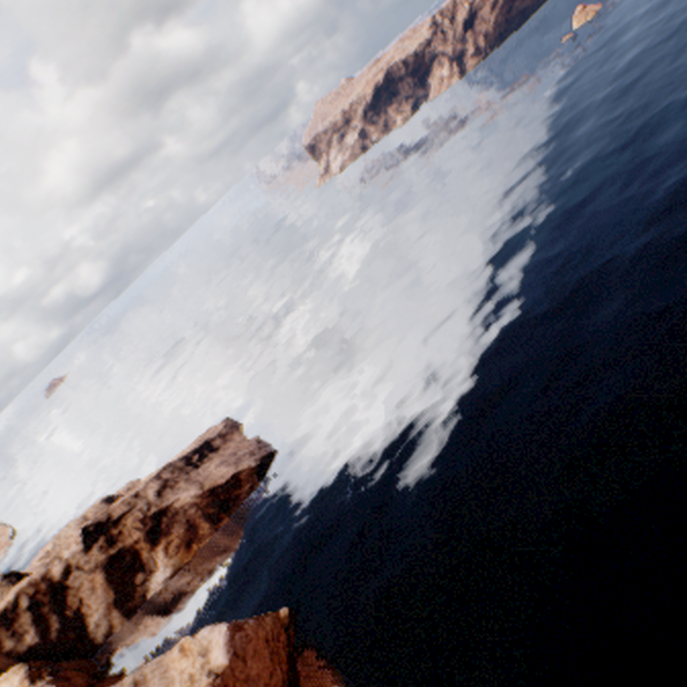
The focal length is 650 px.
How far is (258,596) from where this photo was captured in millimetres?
57028

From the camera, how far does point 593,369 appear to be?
156 ft

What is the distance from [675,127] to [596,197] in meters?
10.8

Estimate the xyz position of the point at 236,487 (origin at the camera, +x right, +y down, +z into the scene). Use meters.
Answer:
(-11.77, 16.82, 74.75)

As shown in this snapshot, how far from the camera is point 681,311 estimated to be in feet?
149

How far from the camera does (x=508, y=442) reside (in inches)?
1901

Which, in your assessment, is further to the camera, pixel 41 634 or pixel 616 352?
pixel 41 634

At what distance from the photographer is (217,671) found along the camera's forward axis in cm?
3918

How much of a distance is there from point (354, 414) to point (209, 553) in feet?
71.3

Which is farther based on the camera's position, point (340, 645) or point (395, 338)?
point (395, 338)

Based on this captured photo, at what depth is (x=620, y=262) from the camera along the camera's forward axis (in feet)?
185

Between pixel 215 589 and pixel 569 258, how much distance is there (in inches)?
1868

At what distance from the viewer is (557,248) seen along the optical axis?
66.9 metres

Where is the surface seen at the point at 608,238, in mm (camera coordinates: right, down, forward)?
(25309, -9658, 61157)

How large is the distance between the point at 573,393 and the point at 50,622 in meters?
61.3

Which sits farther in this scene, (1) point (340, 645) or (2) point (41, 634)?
(2) point (41, 634)

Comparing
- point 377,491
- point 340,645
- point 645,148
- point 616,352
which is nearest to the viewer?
point 340,645

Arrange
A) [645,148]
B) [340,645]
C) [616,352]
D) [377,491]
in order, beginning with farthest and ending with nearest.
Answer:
[645,148] → [377,491] → [616,352] → [340,645]

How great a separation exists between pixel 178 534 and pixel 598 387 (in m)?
49.6

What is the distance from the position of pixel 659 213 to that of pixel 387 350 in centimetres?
3314

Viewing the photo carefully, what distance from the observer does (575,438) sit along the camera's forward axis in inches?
1701

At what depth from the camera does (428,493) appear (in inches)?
1989

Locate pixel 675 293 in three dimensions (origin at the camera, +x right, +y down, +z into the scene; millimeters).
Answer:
(25225, -3635, 47563)
